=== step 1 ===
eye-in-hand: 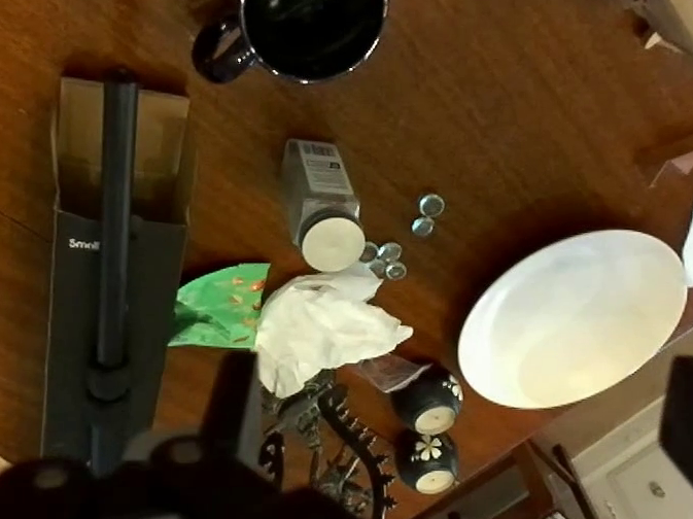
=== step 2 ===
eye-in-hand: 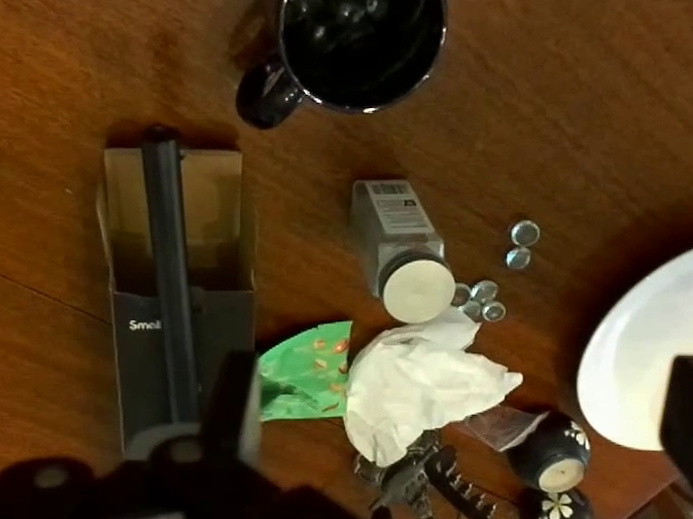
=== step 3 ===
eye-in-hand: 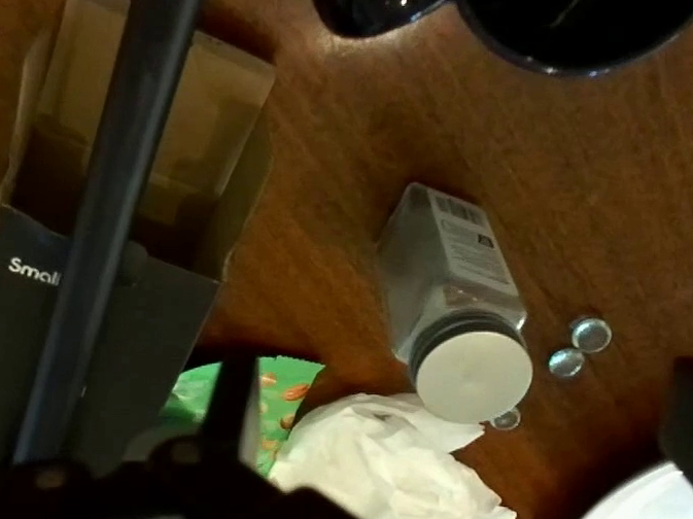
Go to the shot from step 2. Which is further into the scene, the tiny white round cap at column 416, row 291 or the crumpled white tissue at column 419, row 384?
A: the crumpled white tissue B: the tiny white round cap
A
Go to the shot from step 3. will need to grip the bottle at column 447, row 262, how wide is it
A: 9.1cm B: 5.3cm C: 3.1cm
B
